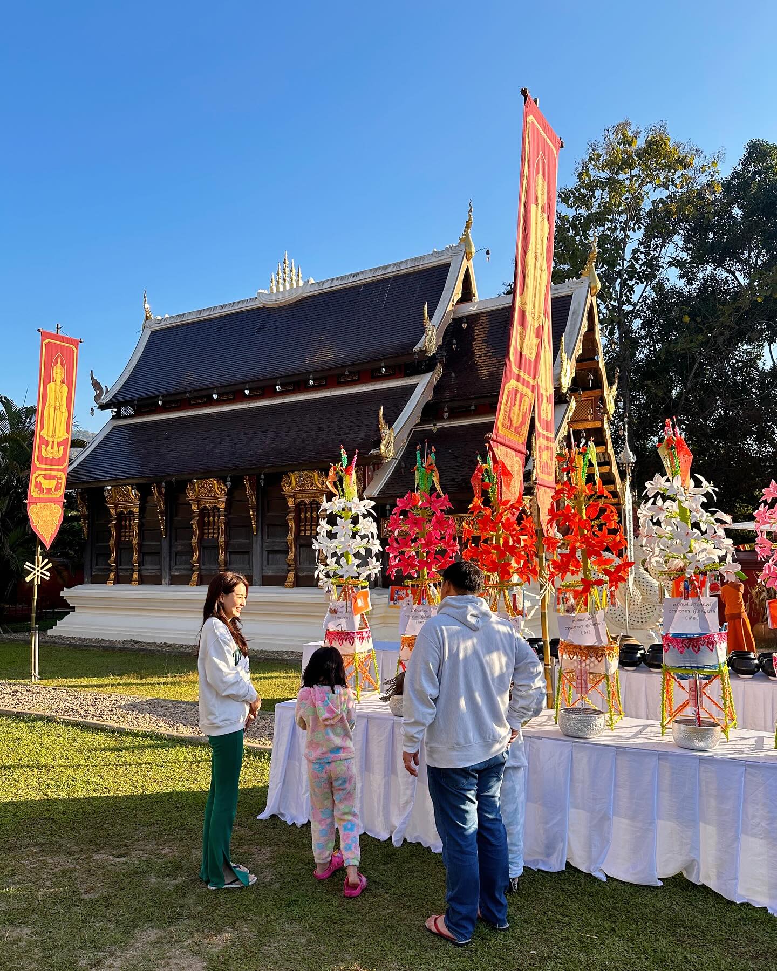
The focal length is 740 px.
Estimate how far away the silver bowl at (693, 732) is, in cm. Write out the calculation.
Edge pixels: (671, 728), (720, 737)
True size ≈ 25.4 cm
Size in the image = √((720 - 671)² + (737 - 728)²) = 50 px
Distance from the camera = focal length × true size / size in the image = 740 × 25.4 / 50 = 375.9 cm
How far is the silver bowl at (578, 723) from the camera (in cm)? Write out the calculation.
Edge pixels: (557, 722), (605, 722)
True size ≈ 26.6 cm
Size in the image = 605 - 557 = 48 px
Distance from the camera = focal length × true size / size in the image = 740 × 26.6 / 48 = 410.1 cm
